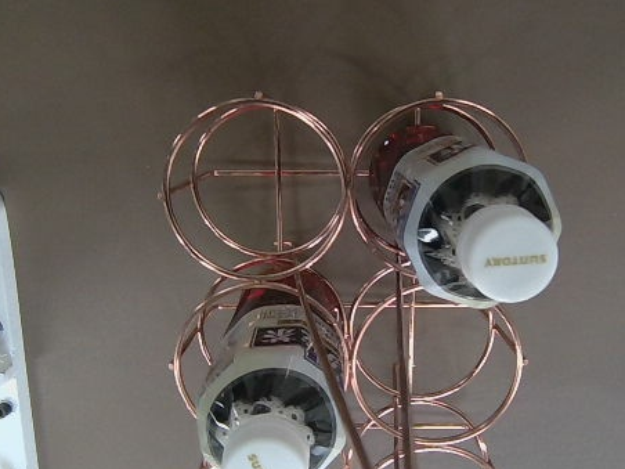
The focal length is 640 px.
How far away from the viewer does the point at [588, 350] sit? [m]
0.425 metres
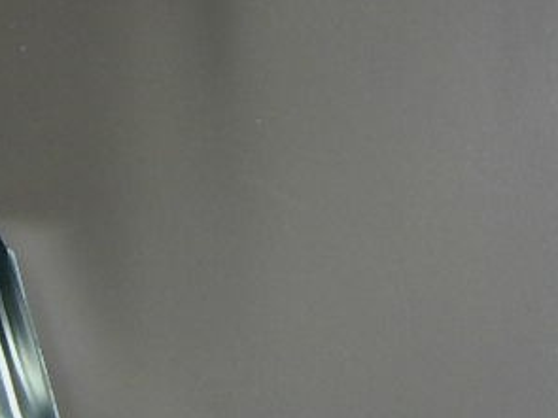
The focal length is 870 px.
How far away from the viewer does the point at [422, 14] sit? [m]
0.285 metres
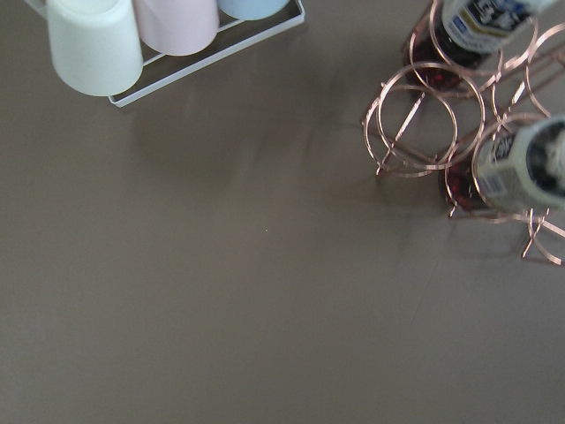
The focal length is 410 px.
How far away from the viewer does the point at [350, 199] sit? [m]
0.455 metres
